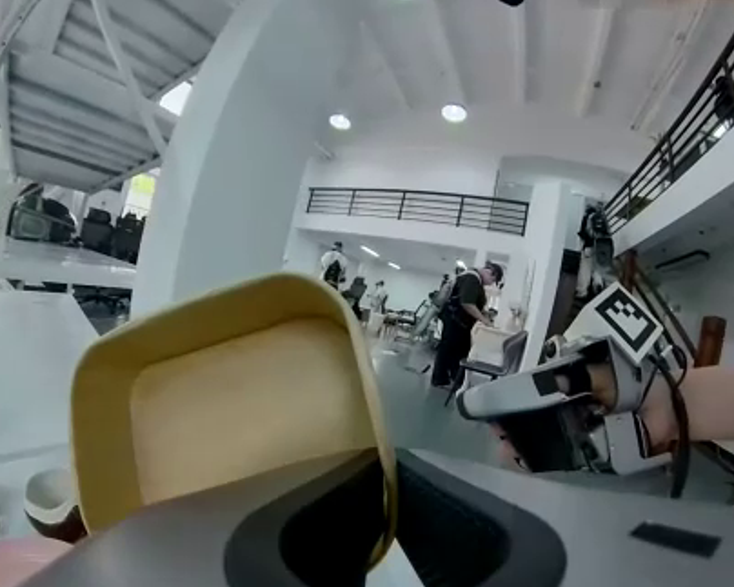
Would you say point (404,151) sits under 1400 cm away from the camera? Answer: Yes.
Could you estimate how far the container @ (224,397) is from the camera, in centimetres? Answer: 13.1
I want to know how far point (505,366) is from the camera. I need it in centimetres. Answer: 213.1
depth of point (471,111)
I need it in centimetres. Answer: 598.9
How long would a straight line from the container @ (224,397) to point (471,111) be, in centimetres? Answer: 790.8
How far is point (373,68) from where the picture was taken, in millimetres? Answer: 5271
